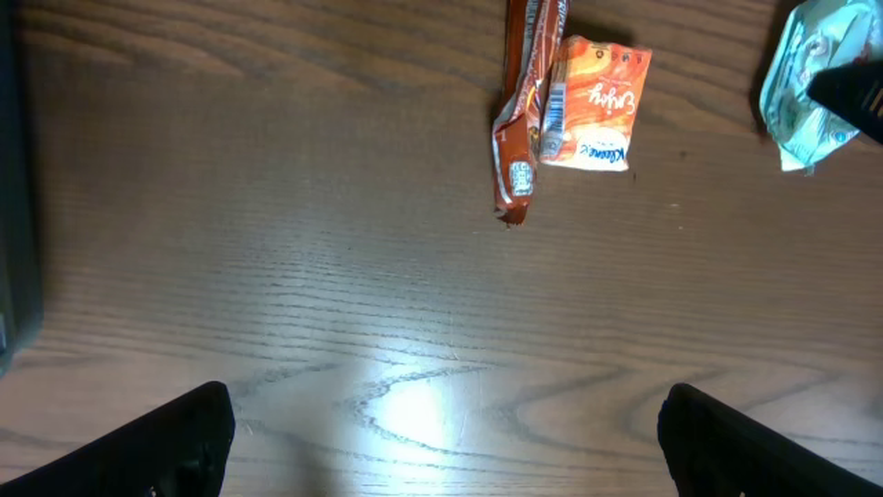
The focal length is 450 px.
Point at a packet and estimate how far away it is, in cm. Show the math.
Location: (599, 73)
Opposite edges: (580, 169), (605, 43)
Span in pixels = √((605 − 580)² + (169 − 43)²) = 128 px
Actual span ≈ 7.2 cm
Depth = focal length × actual span / span in pixels = 450 × 7.2 / 128 = 25.3 cm
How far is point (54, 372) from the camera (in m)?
0.285
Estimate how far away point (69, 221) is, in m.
0.266
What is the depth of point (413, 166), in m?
0.286
